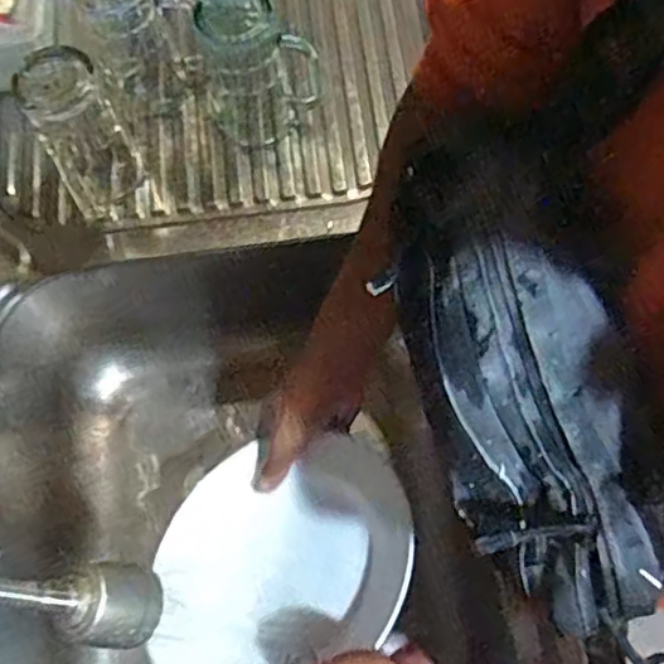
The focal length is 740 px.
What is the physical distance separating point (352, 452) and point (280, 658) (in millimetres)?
167

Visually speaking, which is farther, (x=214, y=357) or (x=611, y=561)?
(x=214, y=357)

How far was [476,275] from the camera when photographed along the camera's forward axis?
0.33 meters

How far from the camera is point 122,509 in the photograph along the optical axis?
2.502 ft

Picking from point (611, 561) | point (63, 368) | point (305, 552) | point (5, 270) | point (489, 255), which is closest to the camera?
point (611, 561)

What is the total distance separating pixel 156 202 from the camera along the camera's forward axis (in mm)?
683

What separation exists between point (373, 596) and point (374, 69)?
48.0cm

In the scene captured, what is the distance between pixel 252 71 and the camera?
0.62 m

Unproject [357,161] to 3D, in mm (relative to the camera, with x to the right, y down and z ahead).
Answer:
(24, -157, 690)

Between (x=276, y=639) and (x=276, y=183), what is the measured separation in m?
0.39

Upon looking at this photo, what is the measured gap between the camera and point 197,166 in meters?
0.70

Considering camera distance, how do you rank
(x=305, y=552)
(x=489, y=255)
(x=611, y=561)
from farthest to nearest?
(x=305, y=552)
(x=489, y=255)
(x=611, y=561)

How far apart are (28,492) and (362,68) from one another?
1.718 ft

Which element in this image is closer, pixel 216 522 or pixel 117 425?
pixel 216 522

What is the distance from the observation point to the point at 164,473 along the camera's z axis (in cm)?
77.9

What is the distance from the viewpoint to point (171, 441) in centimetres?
79.0

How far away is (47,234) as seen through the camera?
68.4cm

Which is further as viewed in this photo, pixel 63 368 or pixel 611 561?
pixel 63 368

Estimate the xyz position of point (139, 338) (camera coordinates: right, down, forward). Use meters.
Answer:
(-0.204, 0.007, 0.791)

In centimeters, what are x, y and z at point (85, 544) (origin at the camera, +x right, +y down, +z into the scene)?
(-24.9, 21.5, 74.7)

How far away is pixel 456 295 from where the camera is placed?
334 mm

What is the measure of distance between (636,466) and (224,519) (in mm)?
403

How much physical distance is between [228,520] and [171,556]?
0.177 ft
